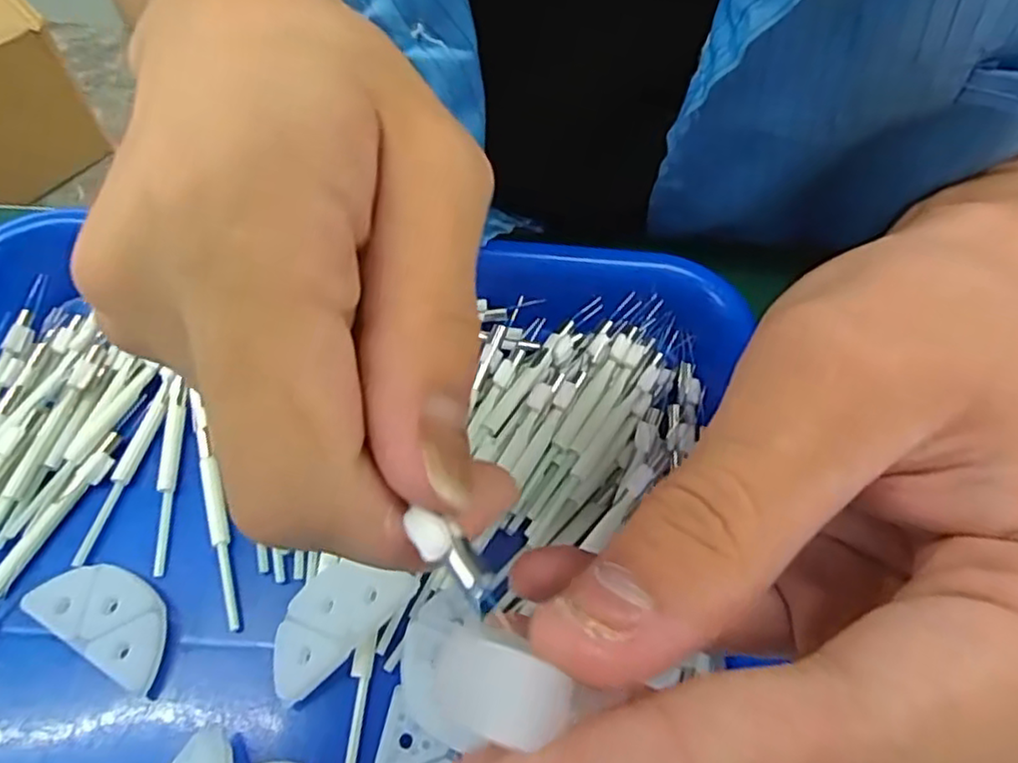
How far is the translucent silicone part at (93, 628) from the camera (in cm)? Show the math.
Endpoints: (26, 593), (150, 689)
Actual span ≈ 4.0 cm
Span in pixels = √((150 - 26)² + (689 - 593)²) = 157 px
Focal length ≈ 670 px
Depth = focal length · actual span / span in pixels = 670 · 4.0 / 157 = 17.1 cm
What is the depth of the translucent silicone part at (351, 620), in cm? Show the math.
Endpoints: (276, 695), (411, 574)
Actual span ≈ 4.5 cm
Span in pixels = √((411 - 276)² + (695 - 574)²) = 181 px
Depth = focal length · actual span / span in pixels = 670 · 4.5 / 181 = 16.7 cm
